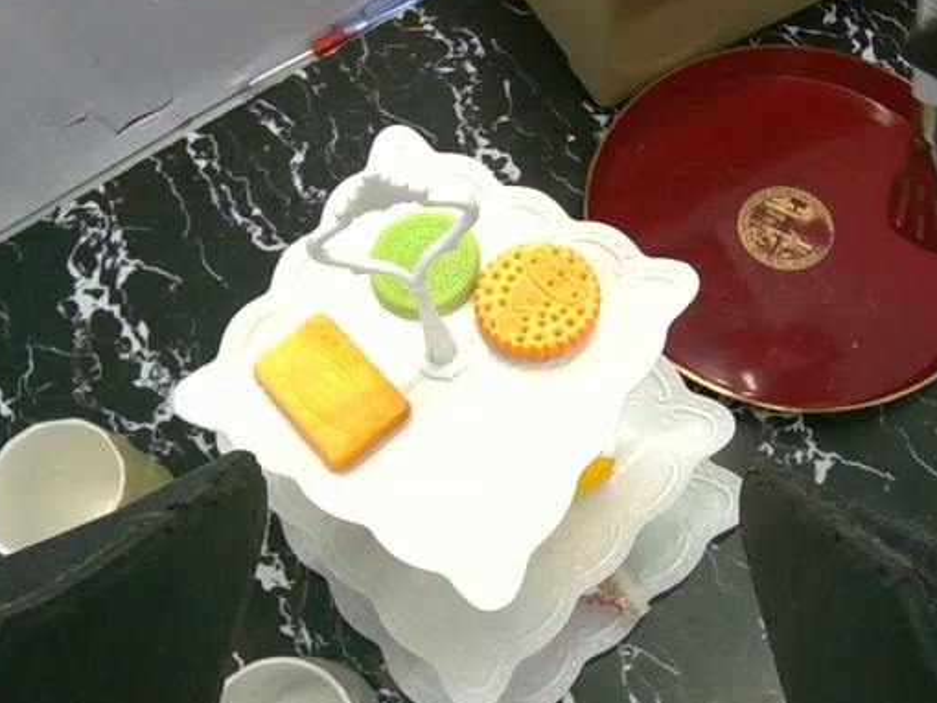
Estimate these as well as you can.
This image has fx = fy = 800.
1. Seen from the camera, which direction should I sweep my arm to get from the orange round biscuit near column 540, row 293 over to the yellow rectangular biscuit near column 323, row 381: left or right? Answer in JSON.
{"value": "left"}
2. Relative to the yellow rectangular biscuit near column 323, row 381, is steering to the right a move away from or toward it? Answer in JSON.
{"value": "away from"}
